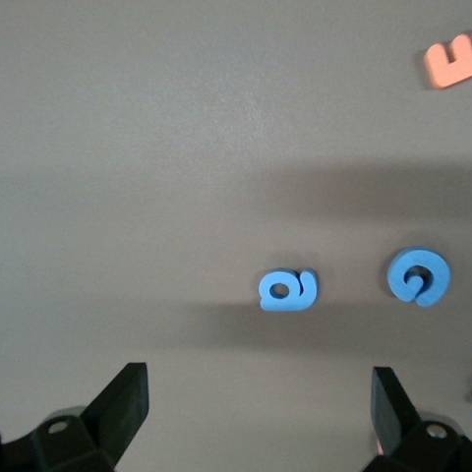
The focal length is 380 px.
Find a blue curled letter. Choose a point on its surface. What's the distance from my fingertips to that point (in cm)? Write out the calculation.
Where the fingertips would meet: at (260, 384), depth ≈ 16.4 cm
Blue curled letter: at (302, 285), depth ≈ 22.3 cm
Forward = object depth - fingertip depth = 22.3 - 16.4 = 5.9 cm
Right of the fingertips ≈ 2.1 cm
Down from the fingertips ≈ -3.6 cm
Straight-line distance = sqrt(forward^2 + right^2 + down^2) = sqrt(5.9^2 + 2.1^2 + (-3.6)^2) = 7.2 cm
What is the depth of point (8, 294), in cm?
25.0
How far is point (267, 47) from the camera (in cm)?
20.0
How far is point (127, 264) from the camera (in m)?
0.24
